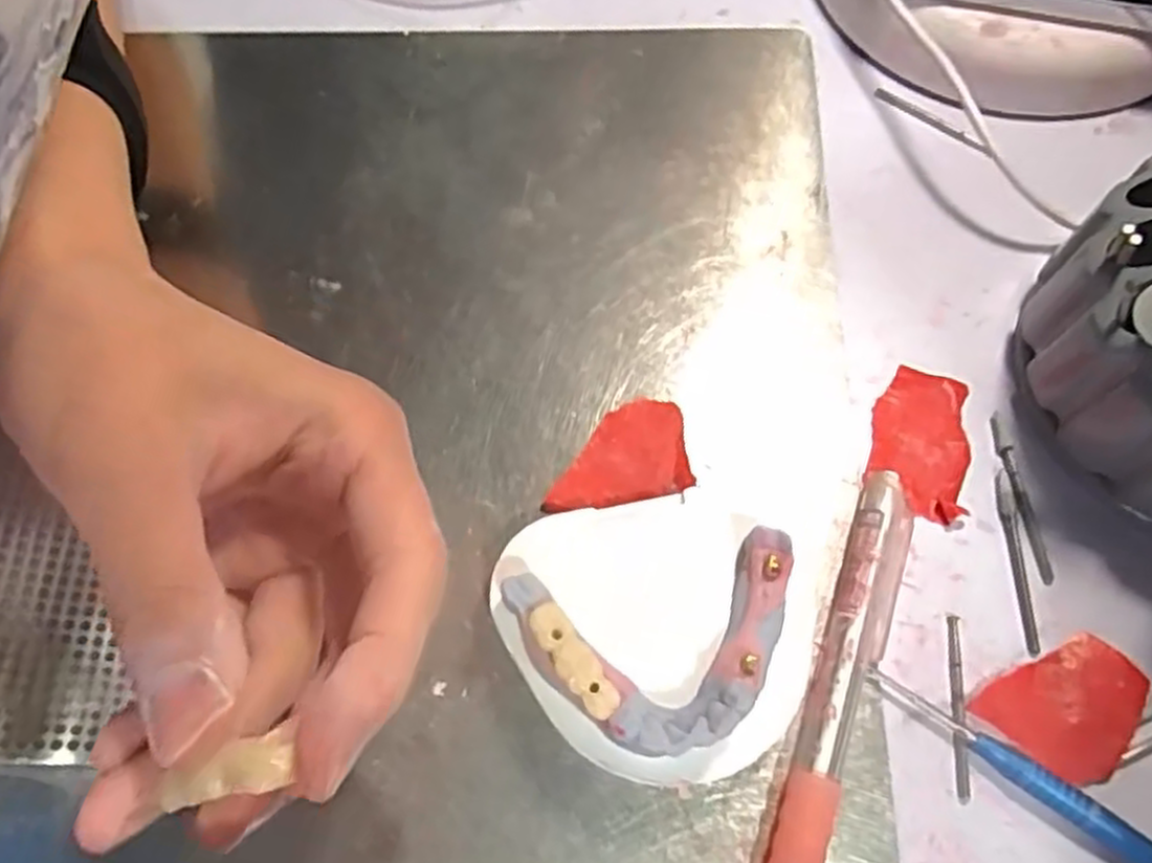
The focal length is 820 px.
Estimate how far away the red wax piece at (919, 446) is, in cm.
23.2
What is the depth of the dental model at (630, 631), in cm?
19.9
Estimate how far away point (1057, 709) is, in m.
0.203
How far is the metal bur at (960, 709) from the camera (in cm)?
20.6
